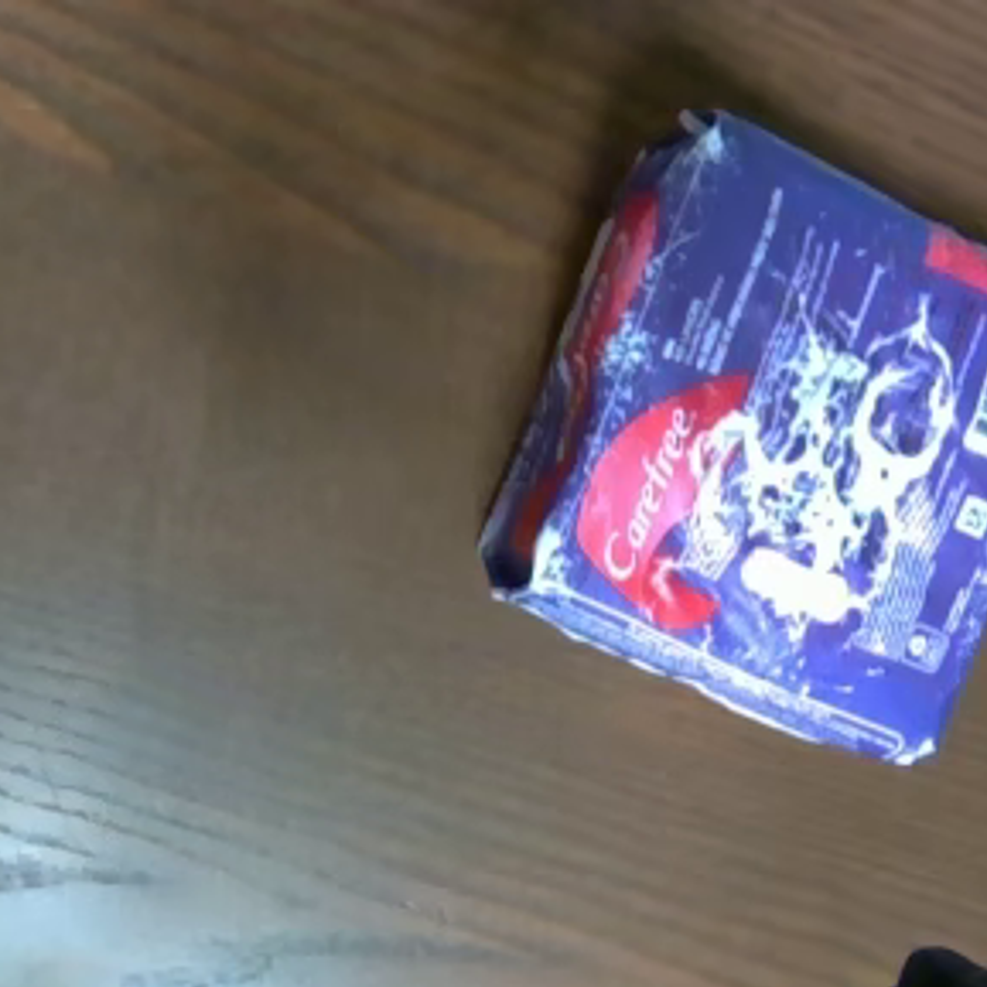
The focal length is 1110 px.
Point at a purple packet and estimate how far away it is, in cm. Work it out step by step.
Pixel: (759, 510)
Edge pixels: (690, 685), (885, 200)
Span in the image = √((885 − 690)² + (685 − 200)²) = 523 px
Physical span ≈ 12.5 cm
Distance = focal length × physical span ÷ span in the image = 1110 × 12.5 ÷ 523 = 26.5 cm
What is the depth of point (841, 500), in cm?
26.4
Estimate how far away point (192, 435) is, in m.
0.30
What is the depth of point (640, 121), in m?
0.31
